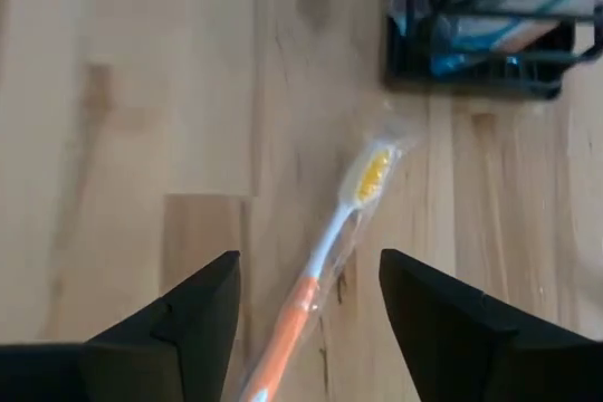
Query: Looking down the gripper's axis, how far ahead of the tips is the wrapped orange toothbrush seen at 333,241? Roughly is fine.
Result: about 0.05 m
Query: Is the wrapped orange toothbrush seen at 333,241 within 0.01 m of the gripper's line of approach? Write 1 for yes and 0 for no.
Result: 0
